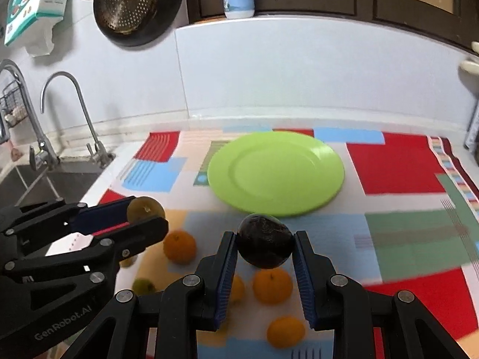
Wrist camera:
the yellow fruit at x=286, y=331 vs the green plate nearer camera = The yellow fruit
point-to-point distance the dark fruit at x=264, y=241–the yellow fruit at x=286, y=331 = 11.9 cm
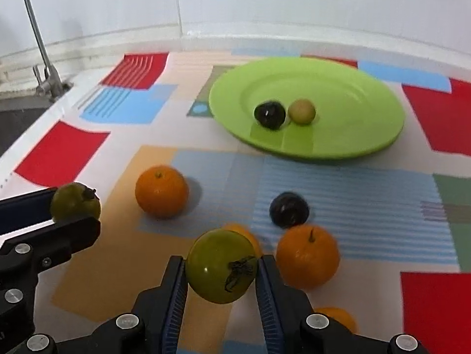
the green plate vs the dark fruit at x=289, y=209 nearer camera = The dark fruit
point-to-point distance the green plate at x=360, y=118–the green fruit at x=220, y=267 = 26.0 cm
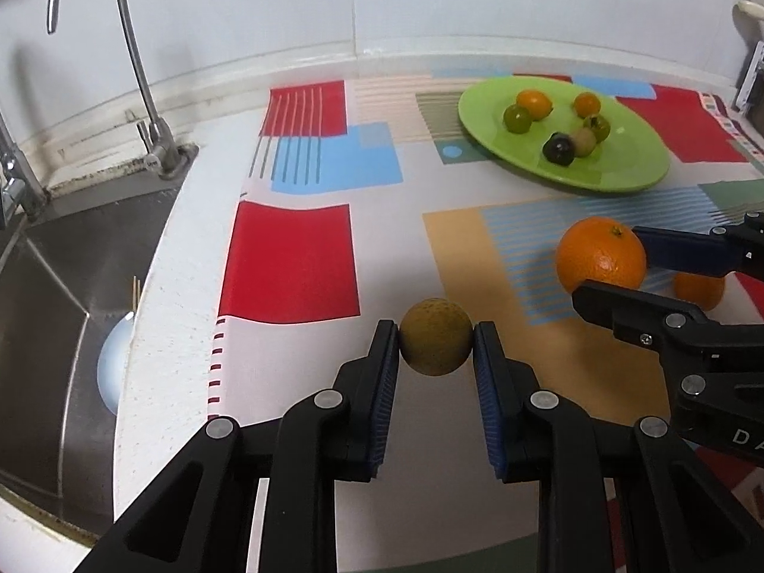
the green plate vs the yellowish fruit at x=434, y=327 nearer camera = The yellowish fruit
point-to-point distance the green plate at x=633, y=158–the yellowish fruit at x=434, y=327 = 29.5 cm
